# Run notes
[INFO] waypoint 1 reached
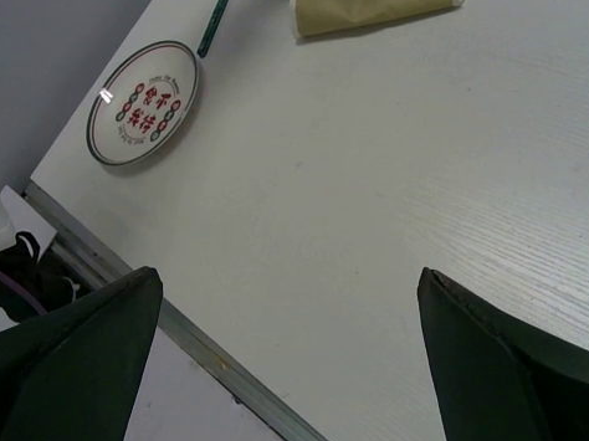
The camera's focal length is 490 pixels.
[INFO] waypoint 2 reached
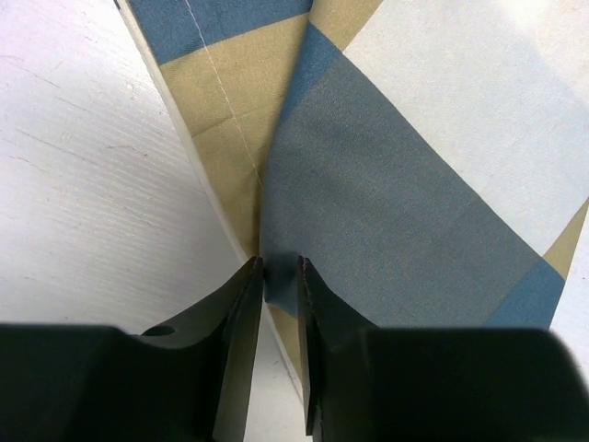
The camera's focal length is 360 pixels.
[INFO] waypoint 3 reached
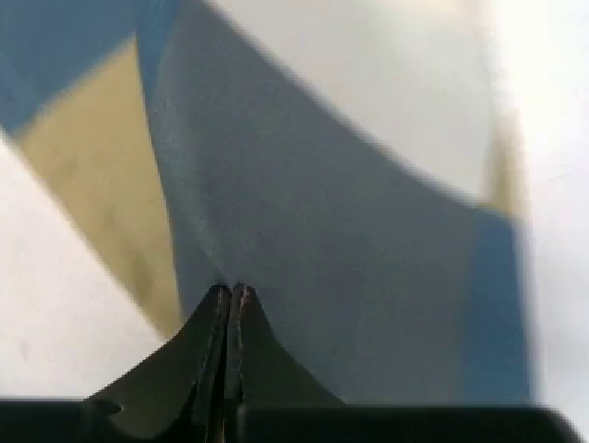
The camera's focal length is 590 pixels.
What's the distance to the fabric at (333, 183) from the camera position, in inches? 9.9
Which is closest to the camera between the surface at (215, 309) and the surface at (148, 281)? surface at (215, 309)
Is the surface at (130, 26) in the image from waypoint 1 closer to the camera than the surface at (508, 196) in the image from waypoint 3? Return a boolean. False
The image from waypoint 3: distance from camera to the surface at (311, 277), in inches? 10.1
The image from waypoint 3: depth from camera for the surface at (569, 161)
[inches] 9.6
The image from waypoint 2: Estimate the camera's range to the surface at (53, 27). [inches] 5.2
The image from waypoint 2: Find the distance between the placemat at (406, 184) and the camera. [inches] 6.7
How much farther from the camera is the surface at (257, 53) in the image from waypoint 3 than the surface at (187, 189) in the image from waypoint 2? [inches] 3.5
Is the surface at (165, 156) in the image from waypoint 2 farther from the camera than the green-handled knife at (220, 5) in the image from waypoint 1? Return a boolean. False
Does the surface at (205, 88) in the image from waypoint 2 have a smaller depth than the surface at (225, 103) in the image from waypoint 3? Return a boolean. True
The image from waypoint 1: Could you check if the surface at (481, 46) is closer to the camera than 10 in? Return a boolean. False
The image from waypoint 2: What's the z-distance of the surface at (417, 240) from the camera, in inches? 7.1
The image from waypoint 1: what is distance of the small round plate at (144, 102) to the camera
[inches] 27.8
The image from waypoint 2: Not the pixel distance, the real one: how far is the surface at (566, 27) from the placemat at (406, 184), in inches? 4.0
